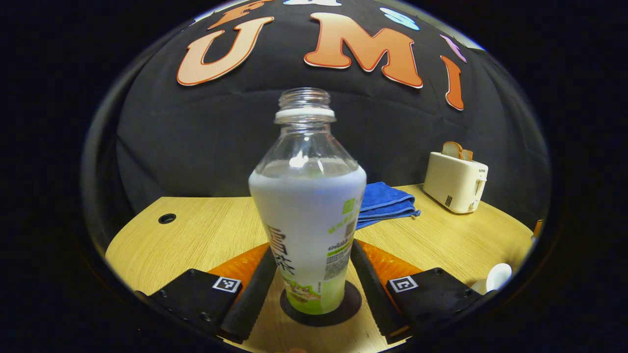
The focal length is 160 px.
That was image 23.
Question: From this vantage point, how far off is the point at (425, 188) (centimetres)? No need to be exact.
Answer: Around 42 cm

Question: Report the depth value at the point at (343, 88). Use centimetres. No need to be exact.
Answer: Around 32 cm

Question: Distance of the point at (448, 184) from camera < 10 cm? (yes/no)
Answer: No

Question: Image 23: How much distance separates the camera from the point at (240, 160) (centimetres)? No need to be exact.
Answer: Around 36 cm

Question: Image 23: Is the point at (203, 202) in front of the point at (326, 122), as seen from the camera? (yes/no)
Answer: No

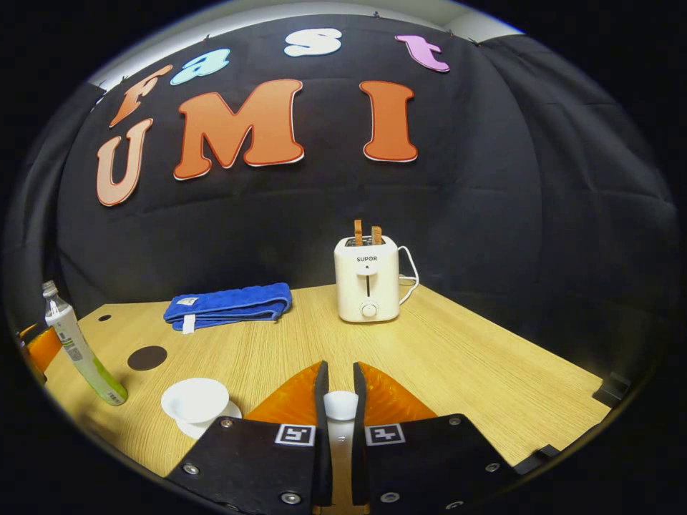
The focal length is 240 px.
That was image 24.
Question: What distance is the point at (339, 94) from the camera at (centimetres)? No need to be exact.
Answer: Around 49 cm

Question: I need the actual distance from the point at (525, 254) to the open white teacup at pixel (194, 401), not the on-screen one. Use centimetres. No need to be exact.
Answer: Around 79 cm

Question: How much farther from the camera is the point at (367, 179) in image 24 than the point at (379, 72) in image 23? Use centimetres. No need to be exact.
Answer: 30 cm

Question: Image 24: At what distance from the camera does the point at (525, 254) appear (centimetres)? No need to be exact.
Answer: Around 51 cm

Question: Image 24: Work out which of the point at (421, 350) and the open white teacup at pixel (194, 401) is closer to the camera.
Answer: The open white teacup at pixel (194, 401)

